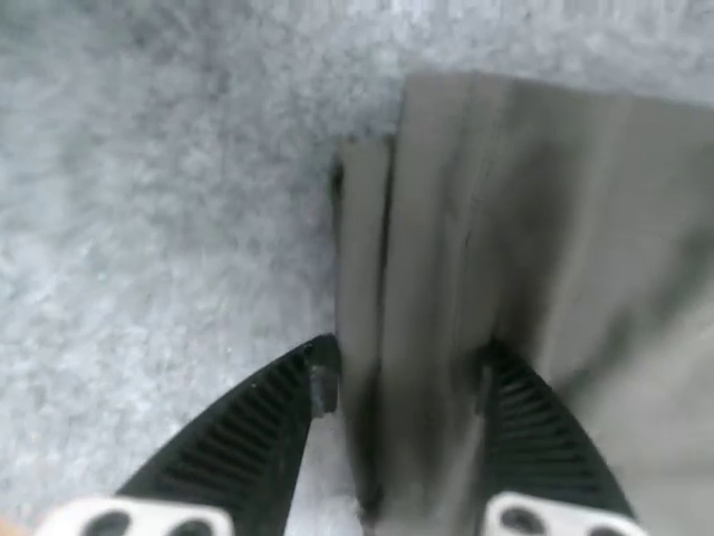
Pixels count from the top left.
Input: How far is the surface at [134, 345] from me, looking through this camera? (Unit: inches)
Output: approx. 4.6 in
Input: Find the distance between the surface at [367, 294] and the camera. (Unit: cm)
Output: approx. 11.5 cm
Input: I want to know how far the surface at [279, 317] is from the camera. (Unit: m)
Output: approx. 0.117 m
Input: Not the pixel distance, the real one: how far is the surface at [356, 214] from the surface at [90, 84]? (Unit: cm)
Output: approx. 5.5 cm
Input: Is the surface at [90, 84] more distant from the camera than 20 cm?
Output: nope
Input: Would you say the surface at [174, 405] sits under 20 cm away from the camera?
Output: yep
